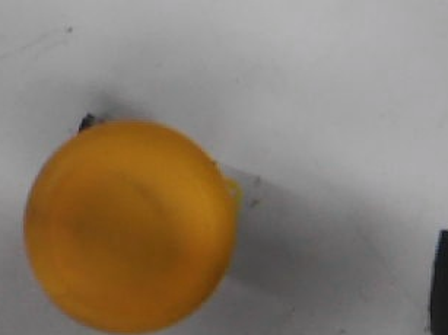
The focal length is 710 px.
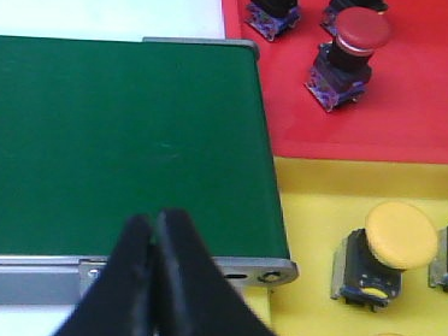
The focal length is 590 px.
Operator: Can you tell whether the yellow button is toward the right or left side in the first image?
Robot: left
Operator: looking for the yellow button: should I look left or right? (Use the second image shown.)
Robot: right
